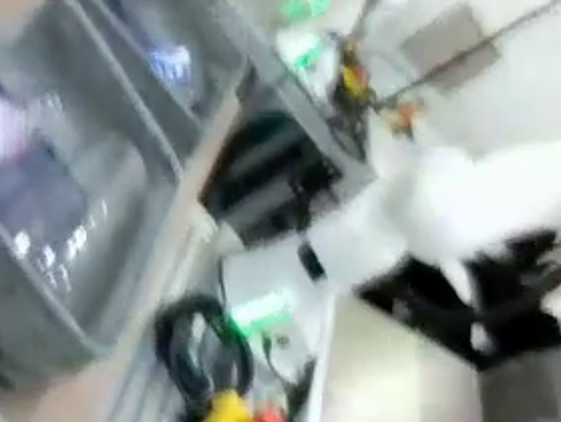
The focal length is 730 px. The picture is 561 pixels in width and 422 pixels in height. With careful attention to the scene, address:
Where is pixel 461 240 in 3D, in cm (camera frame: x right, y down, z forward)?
(23.3, 3.4, 91.9)

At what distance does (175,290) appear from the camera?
3.209 ft

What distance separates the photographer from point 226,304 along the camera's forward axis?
3.340 ft

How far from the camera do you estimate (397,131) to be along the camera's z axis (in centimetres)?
241.9

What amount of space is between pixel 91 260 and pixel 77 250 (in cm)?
1.5

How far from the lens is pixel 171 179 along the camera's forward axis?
663mm

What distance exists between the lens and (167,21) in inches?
38.22

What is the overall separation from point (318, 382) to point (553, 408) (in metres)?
2.45

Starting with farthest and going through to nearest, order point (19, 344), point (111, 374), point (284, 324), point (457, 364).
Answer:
point (457, 364) → point (284, 324) → point (111, 374) → point (19, 344)

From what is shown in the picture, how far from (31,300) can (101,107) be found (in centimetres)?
29.1

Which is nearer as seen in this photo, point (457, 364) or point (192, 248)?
point (192, 248)

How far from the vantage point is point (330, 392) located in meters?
1.04

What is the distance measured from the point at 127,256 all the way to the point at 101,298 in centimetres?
5.2

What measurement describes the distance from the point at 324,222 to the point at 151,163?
1.245 feet

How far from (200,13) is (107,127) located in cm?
36.5

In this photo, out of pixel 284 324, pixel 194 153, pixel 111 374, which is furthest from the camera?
pixel 284 324

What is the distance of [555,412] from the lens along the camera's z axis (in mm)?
3061

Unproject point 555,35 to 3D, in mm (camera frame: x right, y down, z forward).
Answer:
(1340, -862, 3311)

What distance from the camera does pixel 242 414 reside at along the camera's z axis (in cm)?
84.8

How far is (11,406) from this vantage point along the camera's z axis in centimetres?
46.4

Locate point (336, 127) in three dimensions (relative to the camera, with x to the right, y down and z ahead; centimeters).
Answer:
(16.4, -24.1, 209.5)

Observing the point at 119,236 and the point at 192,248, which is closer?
the point at 119,236
